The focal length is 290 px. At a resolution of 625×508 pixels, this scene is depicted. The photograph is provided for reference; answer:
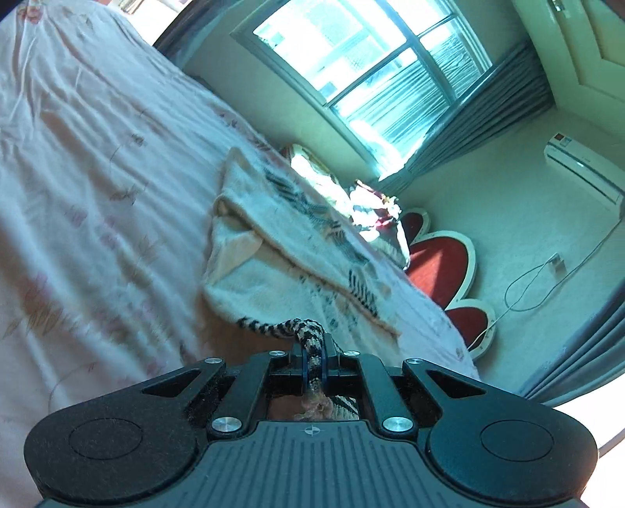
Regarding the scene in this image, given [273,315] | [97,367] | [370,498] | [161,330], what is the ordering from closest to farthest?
[370,498], [97,367], [161,330], [273,315]

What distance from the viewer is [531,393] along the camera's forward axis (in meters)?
1.017

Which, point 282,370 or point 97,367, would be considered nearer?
point 282,370

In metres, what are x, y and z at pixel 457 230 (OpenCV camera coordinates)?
(1.114, -0.312, 2.055)

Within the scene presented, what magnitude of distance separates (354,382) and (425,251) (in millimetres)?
2171

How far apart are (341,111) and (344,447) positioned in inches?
92.09

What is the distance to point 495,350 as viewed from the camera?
1413 mm

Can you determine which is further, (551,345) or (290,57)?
(290,57)

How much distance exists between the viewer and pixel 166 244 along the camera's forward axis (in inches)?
9.01

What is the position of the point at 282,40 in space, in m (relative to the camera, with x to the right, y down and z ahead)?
(-0.224, -1.646, 1.596)

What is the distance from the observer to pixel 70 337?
0.117 metres

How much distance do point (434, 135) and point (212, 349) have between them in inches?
92.12

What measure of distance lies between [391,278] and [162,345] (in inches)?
28.78

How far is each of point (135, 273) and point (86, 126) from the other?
0.181 m

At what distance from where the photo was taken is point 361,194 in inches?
79.16

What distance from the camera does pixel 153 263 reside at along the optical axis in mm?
207

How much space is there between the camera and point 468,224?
79.02 inches

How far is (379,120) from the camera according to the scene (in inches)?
82.31

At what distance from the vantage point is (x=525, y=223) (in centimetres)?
163.9

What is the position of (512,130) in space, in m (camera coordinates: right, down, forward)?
(1.837, -1.299, 2.001)

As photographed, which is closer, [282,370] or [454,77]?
[282,370]

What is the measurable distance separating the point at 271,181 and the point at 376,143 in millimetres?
2039

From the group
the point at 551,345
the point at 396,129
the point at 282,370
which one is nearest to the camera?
the point at 282,370
